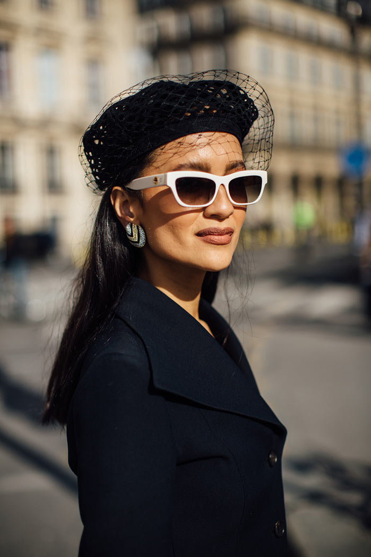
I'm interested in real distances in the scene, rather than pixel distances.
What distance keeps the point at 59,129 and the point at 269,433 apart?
2772 centimetres

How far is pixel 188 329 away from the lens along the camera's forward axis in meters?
1.30

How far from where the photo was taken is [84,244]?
2.42 meters

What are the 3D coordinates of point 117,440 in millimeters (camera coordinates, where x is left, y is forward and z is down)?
(130, 1014, 310)

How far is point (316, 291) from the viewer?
12.0 metres

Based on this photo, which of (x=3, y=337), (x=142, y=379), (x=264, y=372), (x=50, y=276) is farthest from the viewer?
(x=50, y=276)

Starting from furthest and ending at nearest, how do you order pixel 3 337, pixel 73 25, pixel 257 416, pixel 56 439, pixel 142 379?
pixel 73 25 → pixel 3 337 → pixel 56 439 → pixel 257 416 → pixel 142 379

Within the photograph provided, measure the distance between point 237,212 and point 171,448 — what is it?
63cm

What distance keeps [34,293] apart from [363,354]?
23.4 ft

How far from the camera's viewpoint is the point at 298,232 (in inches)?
706

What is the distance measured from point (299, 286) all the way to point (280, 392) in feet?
26.4

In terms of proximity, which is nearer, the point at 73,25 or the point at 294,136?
the point at 73,25

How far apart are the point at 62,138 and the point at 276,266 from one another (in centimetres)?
1481

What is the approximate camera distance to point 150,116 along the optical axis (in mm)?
1232

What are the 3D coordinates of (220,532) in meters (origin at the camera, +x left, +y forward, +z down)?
(-0.08, 1.19, 0.57)

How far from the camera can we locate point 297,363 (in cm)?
631

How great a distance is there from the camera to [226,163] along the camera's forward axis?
1300 mm

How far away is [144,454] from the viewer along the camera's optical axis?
103 cm

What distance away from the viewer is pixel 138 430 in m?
1.03

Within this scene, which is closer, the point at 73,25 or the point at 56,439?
the point at 56,439

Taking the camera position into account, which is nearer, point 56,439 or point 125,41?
point 56,439

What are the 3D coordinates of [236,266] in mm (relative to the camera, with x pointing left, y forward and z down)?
(-185, 1935, -44)

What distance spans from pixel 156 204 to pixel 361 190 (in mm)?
10766
